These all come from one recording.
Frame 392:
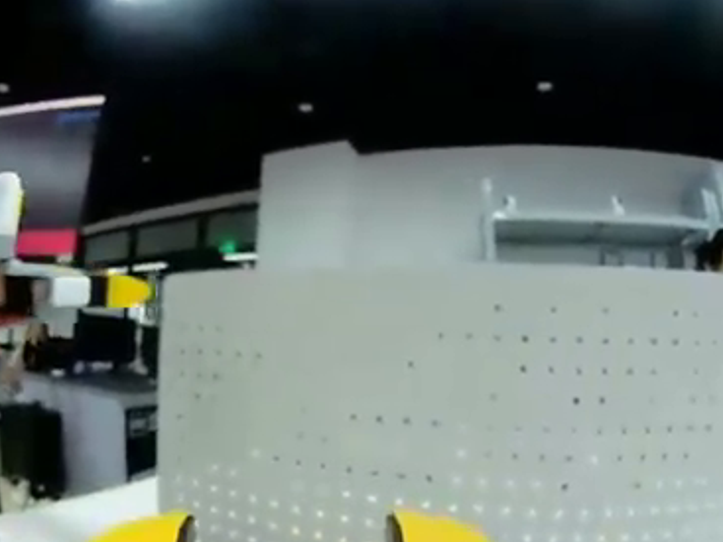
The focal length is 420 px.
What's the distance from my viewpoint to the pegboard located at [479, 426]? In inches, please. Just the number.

13.3

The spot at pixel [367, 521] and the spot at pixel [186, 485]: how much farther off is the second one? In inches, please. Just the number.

2.4

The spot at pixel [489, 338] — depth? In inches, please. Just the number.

13.9

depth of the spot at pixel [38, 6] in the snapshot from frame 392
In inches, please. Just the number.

56.4

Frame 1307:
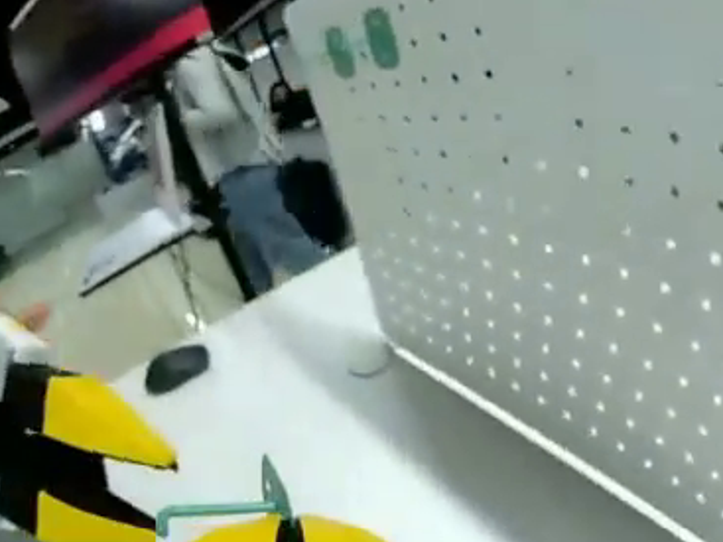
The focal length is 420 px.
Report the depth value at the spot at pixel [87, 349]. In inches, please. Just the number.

97.0

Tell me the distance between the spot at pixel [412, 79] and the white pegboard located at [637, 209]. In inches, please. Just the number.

6.3

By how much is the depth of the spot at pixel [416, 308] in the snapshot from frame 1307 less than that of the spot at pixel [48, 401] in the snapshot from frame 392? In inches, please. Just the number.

64.2

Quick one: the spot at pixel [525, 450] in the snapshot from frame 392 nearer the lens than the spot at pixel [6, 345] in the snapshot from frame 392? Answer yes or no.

Yes.

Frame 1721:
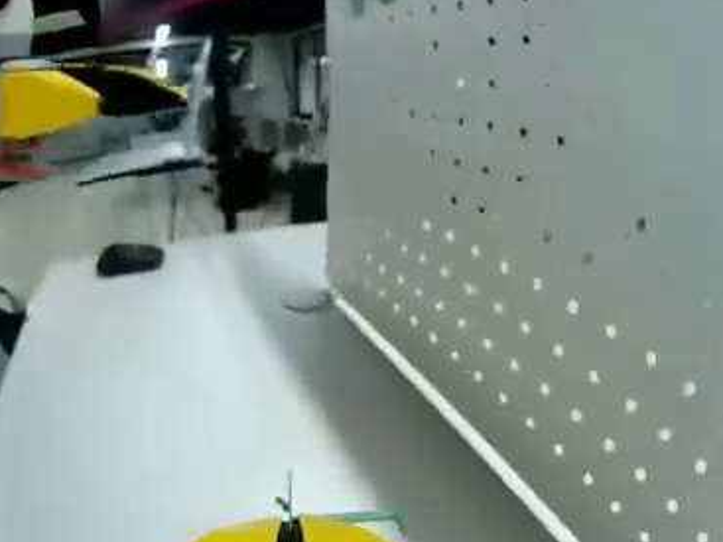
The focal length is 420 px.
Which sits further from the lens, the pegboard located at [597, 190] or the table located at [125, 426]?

table

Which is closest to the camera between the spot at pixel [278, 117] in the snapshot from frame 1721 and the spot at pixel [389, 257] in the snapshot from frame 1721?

spot at pixel [389, 257] in the snapshot from frame 1721

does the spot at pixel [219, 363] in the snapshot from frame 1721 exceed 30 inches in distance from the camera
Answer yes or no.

No.

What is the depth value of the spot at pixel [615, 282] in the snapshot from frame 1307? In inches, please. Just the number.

8.1

